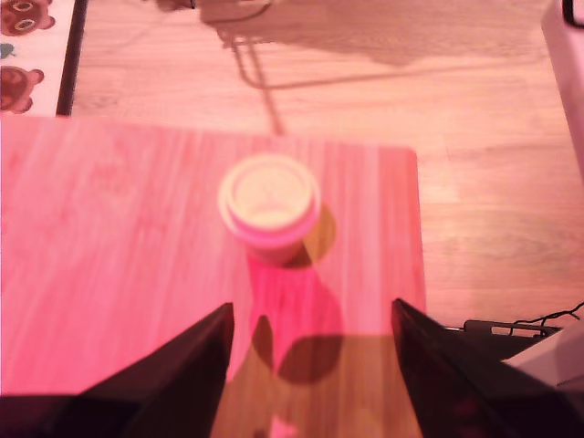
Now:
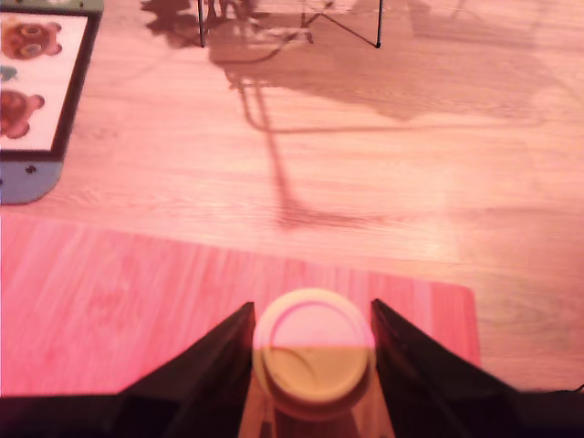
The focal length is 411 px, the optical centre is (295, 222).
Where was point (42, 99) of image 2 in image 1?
[41, 73]
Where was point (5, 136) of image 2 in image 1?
[9, 112]
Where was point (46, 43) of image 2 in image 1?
[39, 17]
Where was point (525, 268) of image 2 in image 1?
[525, 203]
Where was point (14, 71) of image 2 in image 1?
[11, 48]
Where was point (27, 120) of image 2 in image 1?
[29, 95]
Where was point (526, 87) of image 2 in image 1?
[524, 23]
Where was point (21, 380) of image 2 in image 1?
[41, 233]
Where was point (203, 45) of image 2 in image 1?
[193, 6]
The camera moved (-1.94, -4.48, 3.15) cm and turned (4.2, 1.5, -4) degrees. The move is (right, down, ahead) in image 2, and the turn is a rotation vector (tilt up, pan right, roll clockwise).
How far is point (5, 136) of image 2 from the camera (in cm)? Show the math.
In image 1: (9, 112)
Lens distortion: small
Without the rotation = (9, 112) rotated by (-4.2, -1.5, 4) degrees = (6, 122)
Shift in y = 122 − 136 = -14 px
Pixels from centre = 122 − 222 = -100 px
Depth = (focal length × move down − pixels from centre × move ahead) / shift = (411 × (-4.48) − (-100) × 3.15) / (-14) = (-1841.28 − (-315)) / (-14) = -1526.28 / (-14) = 109.0 cm
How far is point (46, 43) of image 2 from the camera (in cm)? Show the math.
In image 1: (39, 17)
Lens distortion: small
Without the rotation = (39, 17) rotated by (-4.2, -1.5, 4) degrees = (47, 33)
Shift in y = 33 − 43 = -10 px
Pixels from centre = 33 − 222 = -189 px
Depth = (focal length × move down − pixels from centre × move ahead) / shift = (411 × (-4.48) − (-189) × 3.15) / (-10) = (-1841.28 − (-595.35)) / (-10) = -1245.93 / (-10) = 124.6 cm
